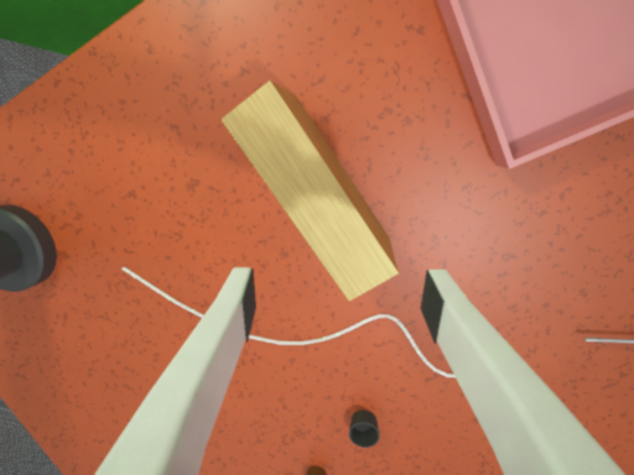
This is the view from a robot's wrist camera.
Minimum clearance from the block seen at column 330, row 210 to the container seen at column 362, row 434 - 6.6 inches
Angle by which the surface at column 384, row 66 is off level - 0 deg
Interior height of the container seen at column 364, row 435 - 0.7 inches
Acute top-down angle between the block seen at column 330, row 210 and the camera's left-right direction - 55 deg
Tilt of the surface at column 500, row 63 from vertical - 90 deg
